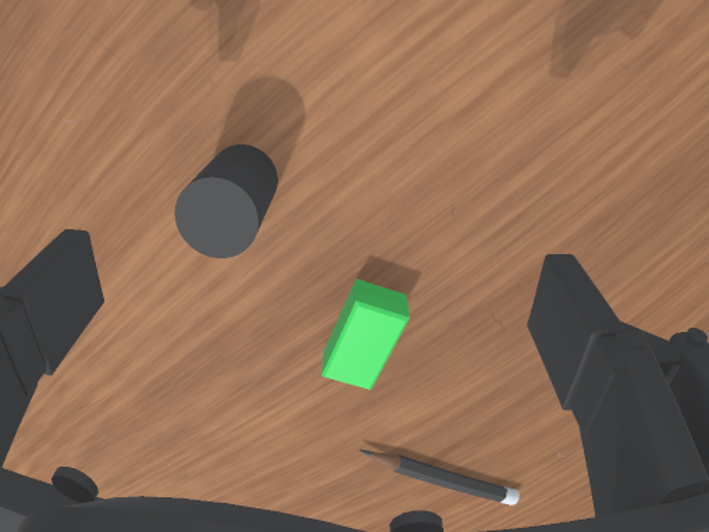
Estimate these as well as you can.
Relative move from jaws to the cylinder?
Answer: Left 30mm, then up 2mm, then forward 43mm.
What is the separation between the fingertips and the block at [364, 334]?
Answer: 91mm.
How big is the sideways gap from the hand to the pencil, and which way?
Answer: Right 60mm.
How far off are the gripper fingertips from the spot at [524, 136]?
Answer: 117mm.
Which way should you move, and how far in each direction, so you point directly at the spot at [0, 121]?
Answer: Left 154mm, then up 24mm.
